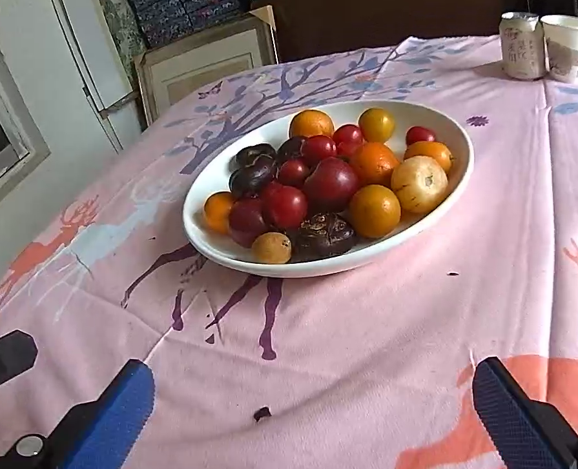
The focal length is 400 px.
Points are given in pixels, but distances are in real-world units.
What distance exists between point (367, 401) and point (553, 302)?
126 millimetres

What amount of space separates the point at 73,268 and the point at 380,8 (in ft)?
3.95

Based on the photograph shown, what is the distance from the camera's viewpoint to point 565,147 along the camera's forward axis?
30.6 centimetres

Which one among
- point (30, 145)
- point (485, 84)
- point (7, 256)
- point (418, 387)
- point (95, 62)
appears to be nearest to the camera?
point (418, 387)

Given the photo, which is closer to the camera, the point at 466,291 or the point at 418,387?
the point at 418,387

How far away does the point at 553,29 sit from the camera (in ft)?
1.25

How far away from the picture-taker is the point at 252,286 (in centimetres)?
30.0

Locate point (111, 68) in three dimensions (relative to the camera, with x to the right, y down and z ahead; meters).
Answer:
(-0.771, -0.718, 1.487)

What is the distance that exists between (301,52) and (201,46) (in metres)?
0.39

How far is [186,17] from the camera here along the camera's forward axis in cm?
146.8

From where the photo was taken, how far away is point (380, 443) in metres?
0.17

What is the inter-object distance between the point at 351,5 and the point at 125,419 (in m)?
1.38

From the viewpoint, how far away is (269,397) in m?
0.22

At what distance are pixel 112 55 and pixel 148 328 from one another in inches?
62.84

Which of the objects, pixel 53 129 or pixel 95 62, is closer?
pixel 53 129

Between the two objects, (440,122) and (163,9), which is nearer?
(440,122)

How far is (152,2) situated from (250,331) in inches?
67.69

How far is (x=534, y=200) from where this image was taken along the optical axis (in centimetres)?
26.9

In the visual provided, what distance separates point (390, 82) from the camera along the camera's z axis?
0.55 m

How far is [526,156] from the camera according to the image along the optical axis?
0.32 meters

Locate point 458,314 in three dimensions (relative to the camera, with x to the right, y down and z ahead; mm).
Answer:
(101, 47, 218)

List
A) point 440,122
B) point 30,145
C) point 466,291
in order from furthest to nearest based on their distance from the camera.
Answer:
point 30,145 → point 440,122 → point 466,291

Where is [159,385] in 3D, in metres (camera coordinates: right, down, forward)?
(-0.089, 0.101, 0.246)
